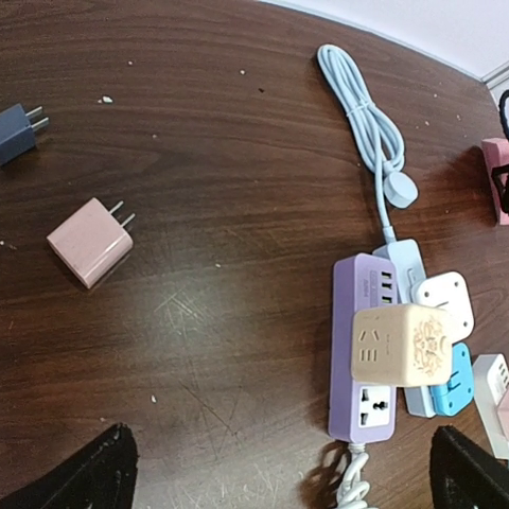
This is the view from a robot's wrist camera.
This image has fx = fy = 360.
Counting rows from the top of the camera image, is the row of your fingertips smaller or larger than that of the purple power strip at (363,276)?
The row number is larger for the fingertips.
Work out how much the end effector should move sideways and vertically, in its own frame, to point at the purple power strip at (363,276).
Move the gripper 6.6cm right and 4.2cm down.
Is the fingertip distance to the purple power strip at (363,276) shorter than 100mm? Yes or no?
No
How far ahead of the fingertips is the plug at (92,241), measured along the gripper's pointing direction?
Estimated 12.7cm.
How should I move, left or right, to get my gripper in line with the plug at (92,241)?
The answer is left.
